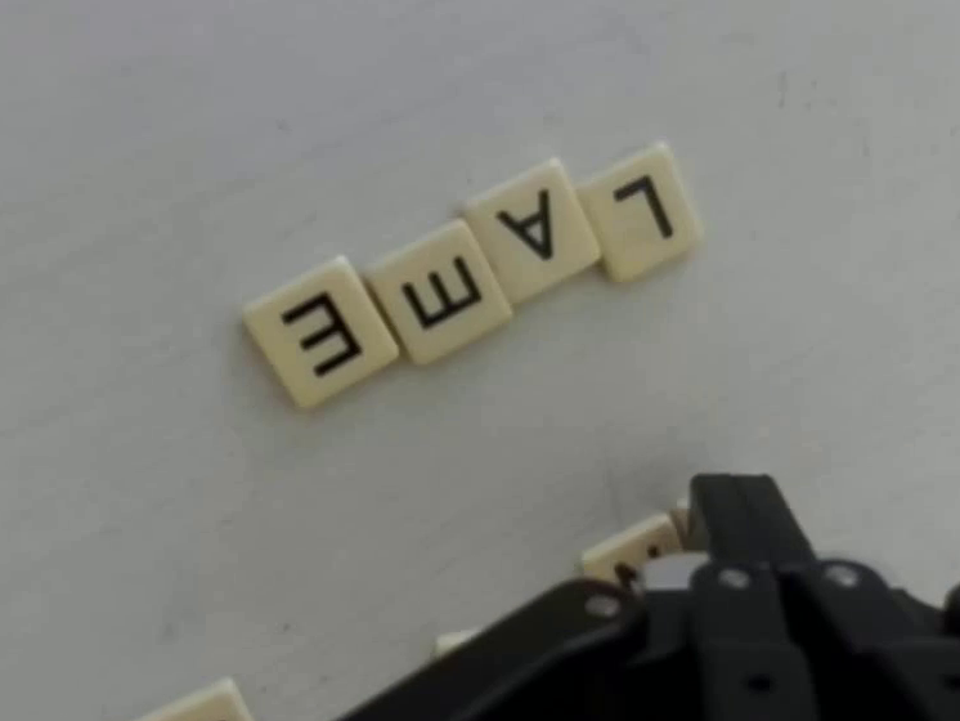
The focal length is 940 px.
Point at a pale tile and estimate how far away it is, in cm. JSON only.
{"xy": [435, 285], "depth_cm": 15.5}
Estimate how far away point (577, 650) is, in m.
0.111
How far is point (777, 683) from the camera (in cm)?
9.8
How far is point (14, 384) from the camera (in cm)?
14.0
